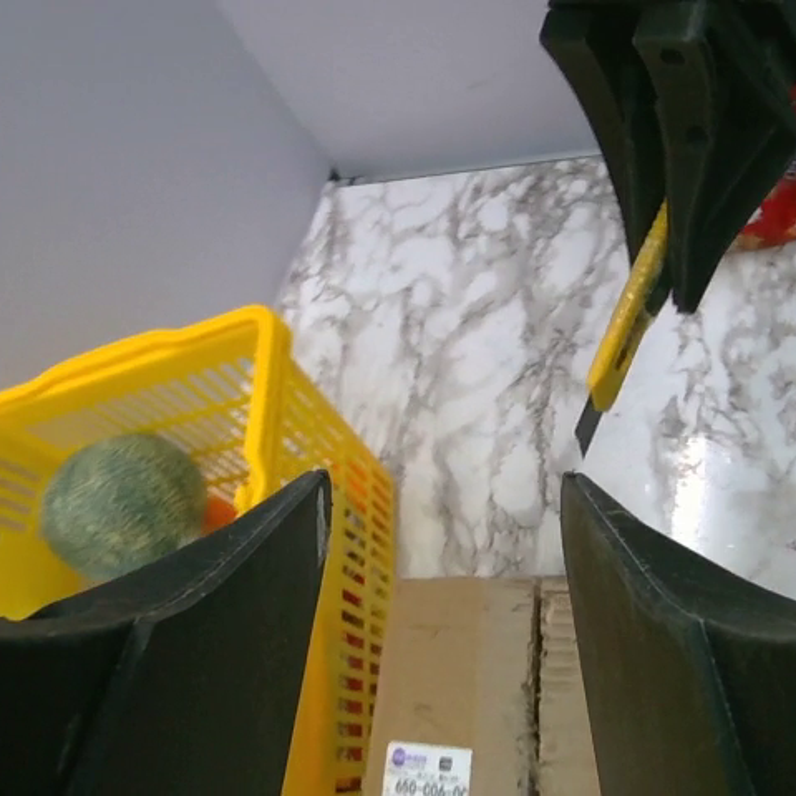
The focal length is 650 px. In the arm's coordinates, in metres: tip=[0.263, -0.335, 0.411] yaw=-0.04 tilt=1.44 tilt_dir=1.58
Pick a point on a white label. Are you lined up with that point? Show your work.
White label: pixel (420, 770)
Where the gripper would land, going straight down: (675, 703)
Gap right in the picture ~ -0.105 m
Gap up in the picture ~ -0.046 m
Picture right, in the arm's axes = (cos(yaw), sin(yaw)) = (cos(-0.04), sin(-0.04)) = (0.999, -0.040)
Picture up, in the arm's axes = (-sin(yaw), cos(yaw)) = (0.040, 0.999)
Move = gap right * picture right + gap up * picture up = -0.105 * (0.999, -0.040) + (-0.046) * (0.040, 0.999) = (-0.107, -0.042) m
New position = tip + move = (0.263, -0.335) + (-0.107, -0.042) = (0.156, -0.377) m
Distance to move = sqrt((-0.107)**2 + (-0.042)**2) = 0.115 m
Lined up (within 0.02 m)? 0.115 >= 0.02, so no
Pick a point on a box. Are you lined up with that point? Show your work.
Box: pixel (483, 712)
Where the gripper would land, going straight down: (675, 703)
Gap right in the picture ~ -0.070 m
Gap up in the picture ~ -0.022 m
Picture right, in the arm's axes = (cos(yaw), sin(yaw)) = (cos(-0.04), sin(-0.04)) = (0.999, -0.040)
Picture up, in the arm's axes = (-sin(yaw), cos(yaw)) = (0.040, 0.999)
Move = gap right * picture right + gap up * picture up = -0.070 * (0.999, -0.040) + (-0.022) * (0.040, 0.999) = (-0.071, -0.019) m
New position = tip + move = (0.263, -0.335) + (-0.071, -0.019) = (0.192, -0.354) m
Distance to move = sqrt((-0.071)**2 + (-0.019)**2) = 0.073 m
Lined up (within 0.02 m)? 0.073 >= 0.02, so no
